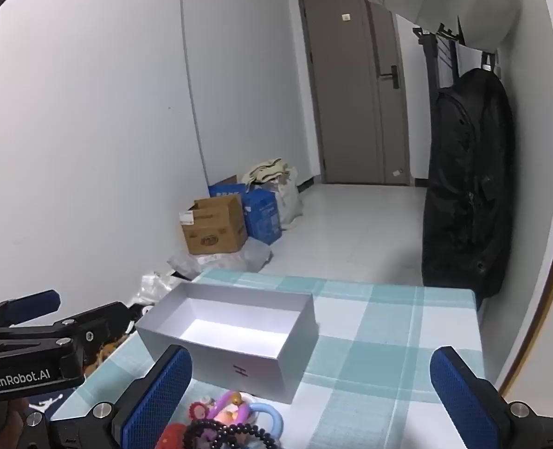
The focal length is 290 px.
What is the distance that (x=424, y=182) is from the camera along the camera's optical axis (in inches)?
89.64

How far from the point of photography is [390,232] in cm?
153.2

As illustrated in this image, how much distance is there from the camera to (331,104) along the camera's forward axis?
244.7 cm

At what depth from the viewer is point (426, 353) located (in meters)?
0.243

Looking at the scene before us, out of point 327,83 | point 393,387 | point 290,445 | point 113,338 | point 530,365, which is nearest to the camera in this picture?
point 113,338

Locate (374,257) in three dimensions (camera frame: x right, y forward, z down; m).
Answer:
(0.462, 1.296, 0.154)

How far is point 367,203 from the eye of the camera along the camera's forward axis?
206.9cm

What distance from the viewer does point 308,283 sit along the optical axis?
42.3 cm

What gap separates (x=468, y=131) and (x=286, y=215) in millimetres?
1440

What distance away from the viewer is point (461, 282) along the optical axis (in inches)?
16.28

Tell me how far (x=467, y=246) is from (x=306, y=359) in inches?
13.24

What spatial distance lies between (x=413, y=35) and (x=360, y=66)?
1.845 ft

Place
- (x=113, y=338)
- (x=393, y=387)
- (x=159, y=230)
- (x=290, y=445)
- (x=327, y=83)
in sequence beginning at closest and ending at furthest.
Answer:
(x=113, y=338) < (x=290, y=445) < (x=393, y=387) < (x=159, y=230) < (x=327, y=83)

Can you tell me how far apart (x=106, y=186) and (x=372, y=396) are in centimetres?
117.6

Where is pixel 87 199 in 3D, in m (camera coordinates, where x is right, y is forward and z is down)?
(-0.752, 0.954, -0.124)

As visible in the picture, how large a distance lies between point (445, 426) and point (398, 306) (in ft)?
0.593

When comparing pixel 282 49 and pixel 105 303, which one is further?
pixel 282 49

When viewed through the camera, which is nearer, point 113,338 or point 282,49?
point 113,338

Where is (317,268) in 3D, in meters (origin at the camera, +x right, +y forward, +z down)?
(0.189, 1.302, 0.203)

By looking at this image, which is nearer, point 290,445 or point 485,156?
point 290,445

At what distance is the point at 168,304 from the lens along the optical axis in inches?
13.15

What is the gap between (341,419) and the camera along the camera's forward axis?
0.199 m

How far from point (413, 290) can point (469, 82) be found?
1.244 ft
